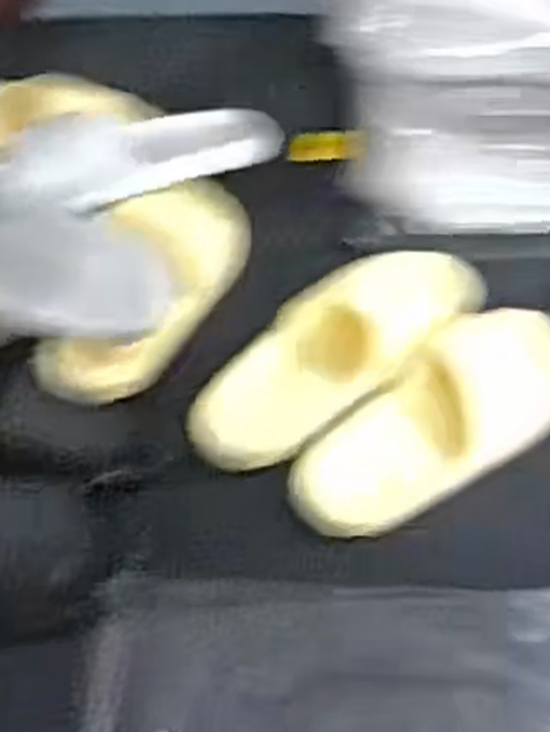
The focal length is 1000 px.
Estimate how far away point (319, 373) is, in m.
0.81
